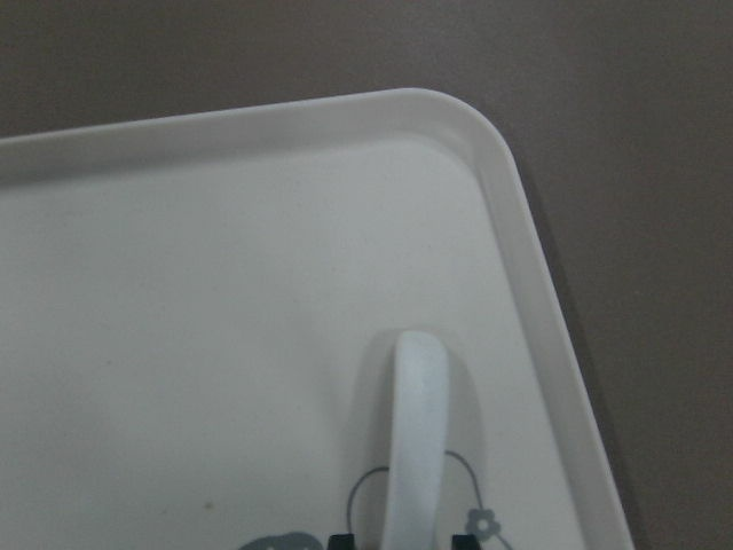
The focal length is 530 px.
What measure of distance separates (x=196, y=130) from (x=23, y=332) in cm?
8.3

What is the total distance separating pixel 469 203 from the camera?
191mm

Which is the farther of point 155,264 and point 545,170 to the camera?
point 545,170

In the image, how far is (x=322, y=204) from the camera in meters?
0.185

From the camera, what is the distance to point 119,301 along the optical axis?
16.8cm

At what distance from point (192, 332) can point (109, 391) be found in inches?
1.16

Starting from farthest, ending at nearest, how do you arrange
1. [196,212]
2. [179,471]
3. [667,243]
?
[667,243] → [196,212] → [179,471]

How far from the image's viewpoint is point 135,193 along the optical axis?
0.584 ft

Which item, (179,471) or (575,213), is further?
(575,213)

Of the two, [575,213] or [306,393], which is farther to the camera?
[575,213]

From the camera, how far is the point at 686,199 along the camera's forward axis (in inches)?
8.08

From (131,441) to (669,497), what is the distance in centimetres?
17.2

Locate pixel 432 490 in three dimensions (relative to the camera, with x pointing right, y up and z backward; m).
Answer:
(0.019, -0.063, -0.158)

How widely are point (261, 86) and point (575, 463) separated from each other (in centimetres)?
16.9

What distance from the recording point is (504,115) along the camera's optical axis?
205 millimetres

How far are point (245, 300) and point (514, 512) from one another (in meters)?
0.108

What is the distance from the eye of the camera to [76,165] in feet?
0.573

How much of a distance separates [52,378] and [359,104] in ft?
0.433

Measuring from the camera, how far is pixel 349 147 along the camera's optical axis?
191 millimetres

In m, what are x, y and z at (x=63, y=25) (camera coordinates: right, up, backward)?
(-0.110, 0.092, -0.192)

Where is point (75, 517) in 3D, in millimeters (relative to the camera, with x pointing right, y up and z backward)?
(-83, -68, -151)

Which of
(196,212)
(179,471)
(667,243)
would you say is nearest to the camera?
(179,471)

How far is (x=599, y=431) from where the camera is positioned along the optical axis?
7.01 inches
